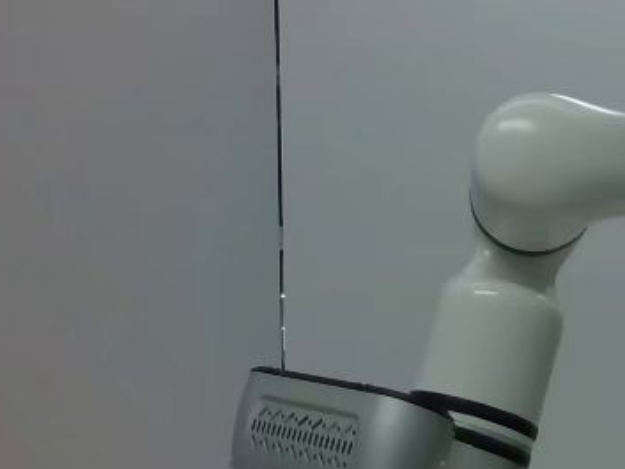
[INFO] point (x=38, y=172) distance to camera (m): 0.771
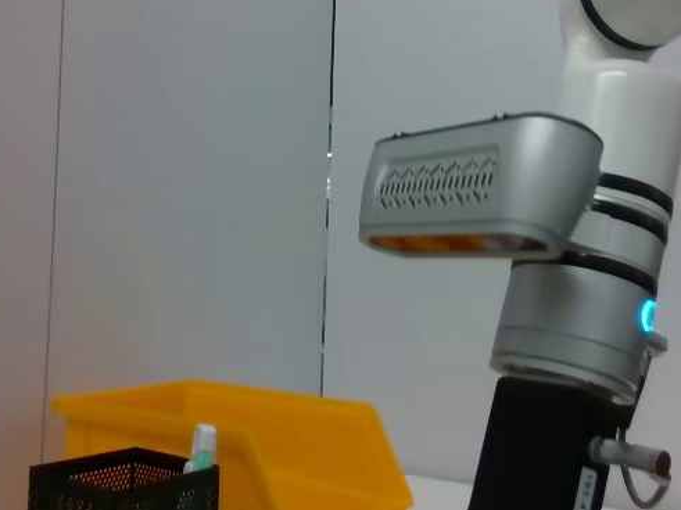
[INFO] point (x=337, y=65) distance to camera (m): 1.005
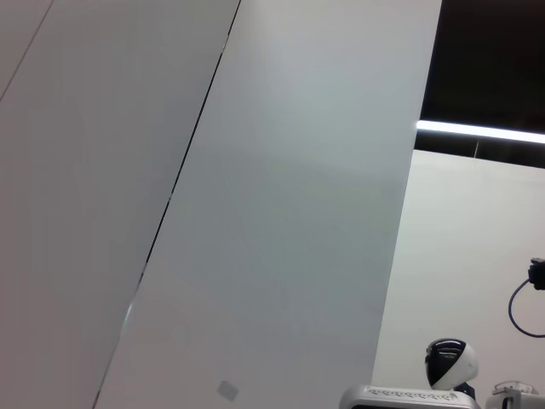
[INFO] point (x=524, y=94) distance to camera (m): 3.513
